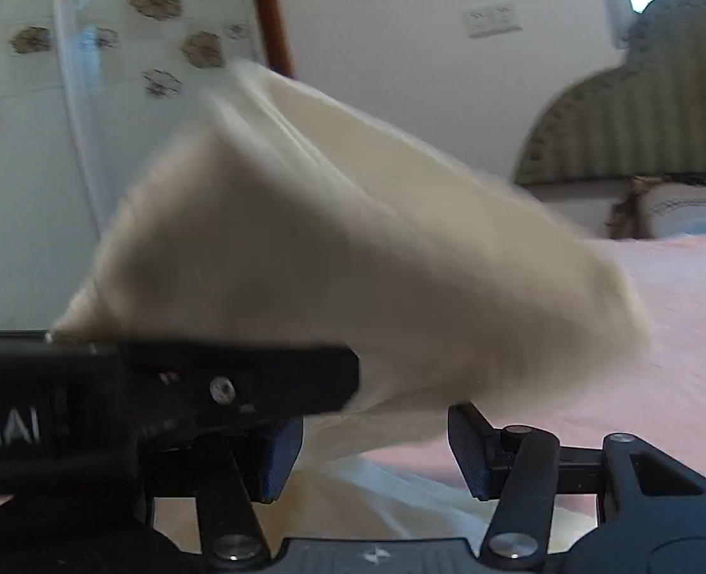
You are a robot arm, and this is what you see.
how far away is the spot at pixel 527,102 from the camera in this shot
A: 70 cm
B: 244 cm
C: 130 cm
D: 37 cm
C
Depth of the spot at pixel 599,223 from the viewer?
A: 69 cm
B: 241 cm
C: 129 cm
C
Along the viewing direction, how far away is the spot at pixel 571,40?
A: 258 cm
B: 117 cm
B
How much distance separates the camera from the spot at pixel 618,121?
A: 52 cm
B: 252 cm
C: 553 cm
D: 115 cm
D
